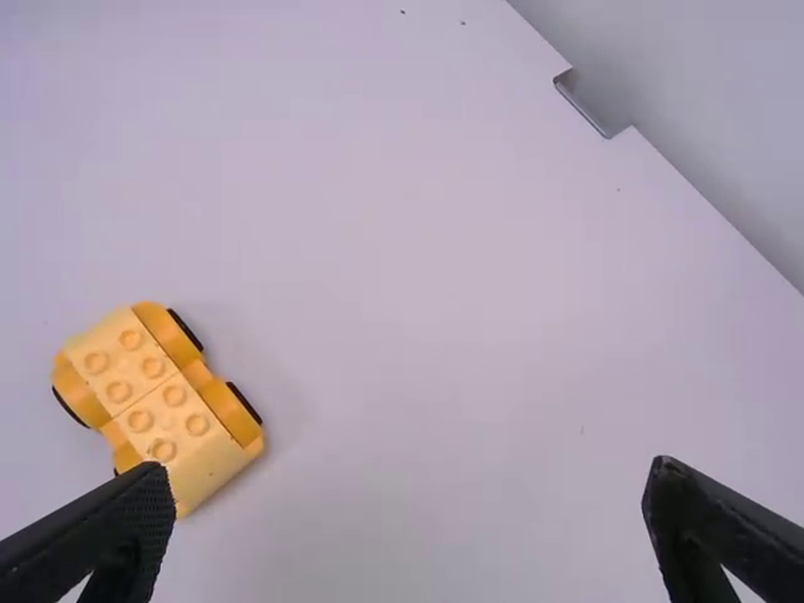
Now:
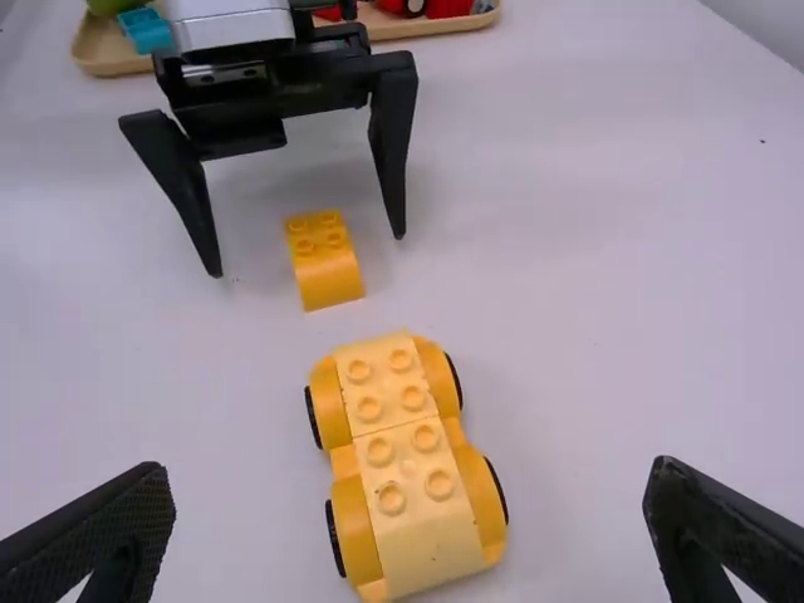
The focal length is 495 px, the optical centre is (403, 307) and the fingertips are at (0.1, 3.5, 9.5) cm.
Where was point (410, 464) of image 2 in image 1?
[168, 419]
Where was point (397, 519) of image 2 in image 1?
[173, 461]
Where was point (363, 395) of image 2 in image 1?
[108, 381]
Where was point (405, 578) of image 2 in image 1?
[194, 495]
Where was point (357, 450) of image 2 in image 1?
[120, 426]
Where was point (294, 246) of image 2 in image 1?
out of view
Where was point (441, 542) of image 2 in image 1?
[211, 460]
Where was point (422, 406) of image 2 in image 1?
[162, 370]
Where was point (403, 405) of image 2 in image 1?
[146, 376]
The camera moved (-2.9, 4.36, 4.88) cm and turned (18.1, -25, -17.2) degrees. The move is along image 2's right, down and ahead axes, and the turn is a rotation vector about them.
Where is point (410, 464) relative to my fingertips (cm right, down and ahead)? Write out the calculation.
Same point in image 1: (168, 419)
Lens distortion: small
Corrected for the turn = (168, 419) rotated by (-18.1, 25, 17.2) degrees = (342, 531)
Disparity in x = 342 − 410 = -68 px
Pixels from centre = 342 − 403 = -61 px
Depth = (focal length × move right − pixels from centre × move ahead) ÷ disparity = (495 × (-2.9) − (-61) × 4.88) ÷ (-68) = (-1435.5 − (-297.68)) ÷ (-68) = -1137.82 ÷ (-68) = 16.7 cm
Right of the camera = (x − centre x) × depth ÷ focal length = (410 − 403) × 16.7 ÷ 495 = 0.2 cm
Down from the camera = (y − centre y) × depth ÷ focal length = (464 − 307) × 16.7 ÷ 495 = 5.3 cm
Offset = (right, down, depth) − fingertips = (0.2, 5.3, 16.7) − (0.1, 3.5, 9.5) = (0.1, 1.8, 7.2) cm
Would closing now pinch that exact spot? no
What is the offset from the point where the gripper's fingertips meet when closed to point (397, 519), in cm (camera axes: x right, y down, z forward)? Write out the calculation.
Same point in image 1: (173, 461)
Lens distortion: small
Corrected for the turn = (173, 461) rotated by (-18.1, 25, 17.2) degrees = (330, 576)
Disparity in x = 330 − 397 = -67 px
Pixels from centre = 330 − 403 = -73 px
Depth = (focal length × move right − pixels from centre × move ahead) ÷ disparity = (495 × (-2.9) − (-73) × 4.88) ÷ (-67) = (-1435.5 − (-356.24)) ÷ (-67) = -1079.26 ÷ (-67) = 16.1 cm
Right of the camera = (x − centre x) × depth ÷ focal length = (397 − 403) × 16.1 ÷ 495 = -0.2 cm
Down from the camera = (y − centre y) × depth ÷ focal length = (519 − 307) × 16.1 ÷ 495 = 6.9 cm
Offset = (right, down, depth) − fingertips = (-0.2, 6.9, 16.1) − (0.1, 3.5, 9.5) = (-0.3, 3.4, 6.6) cm
Would closing now pinch that exact spot? no
